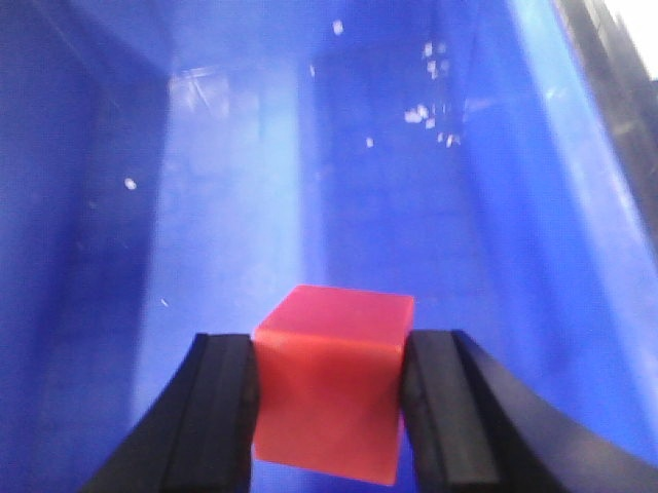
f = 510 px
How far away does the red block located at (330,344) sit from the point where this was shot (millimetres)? 104 mm
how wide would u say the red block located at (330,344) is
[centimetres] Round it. 3 cm
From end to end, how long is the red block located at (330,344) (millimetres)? 45 mm
